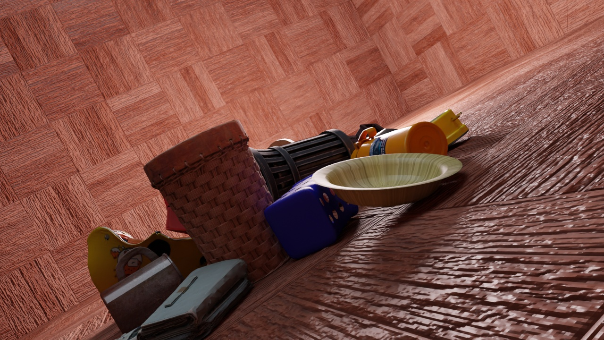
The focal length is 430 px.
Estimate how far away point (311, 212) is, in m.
0.562
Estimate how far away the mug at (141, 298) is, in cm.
64.0
